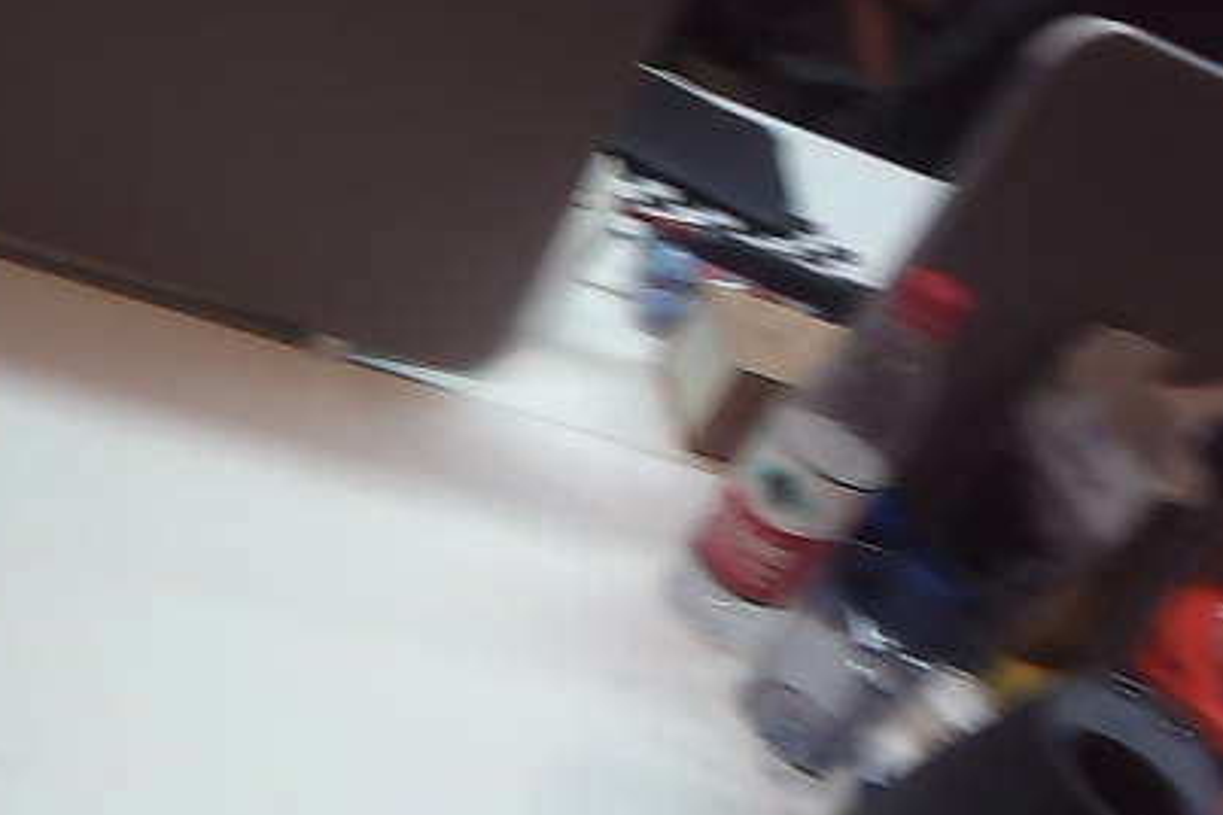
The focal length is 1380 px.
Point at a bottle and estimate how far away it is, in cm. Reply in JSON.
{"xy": [810, 469], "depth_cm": 74.2}
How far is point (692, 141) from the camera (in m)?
1.344
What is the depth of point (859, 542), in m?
0.800
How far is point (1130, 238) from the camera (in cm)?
82.9
